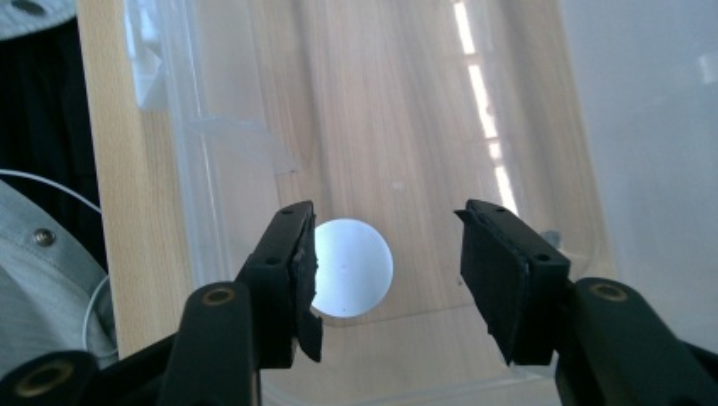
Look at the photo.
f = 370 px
(1) Could you estimate how far the spot at pixel 33,274 is from the camera? Roughly is fine. Say it as you would aloud.
Solution: Twenty centimetres.
(2) need distance the spot at pixel 651,137 to the spot at pixel 368,110
Roughly is fine. Say it as you would aloud.
Solution: Sixteen centimetres.
(3) Estimate the distance that separates the spot at pixel 319,207 and the spot at pixel 556,210. Roughly is fine. Say it as you would aloud.
Solution: Thirteen centimetres.
(4) Say which is nearer to the lens: the spot at pixel 204,315 or the spot at pixel 664,290.
Solution: The spot at pixel 204,315.
(5) Estimate how far from the lens the spot at pixel 319,207 is. Roughly is fine. Say it as you would aloud.
Solution: Twenty-one centimetres.
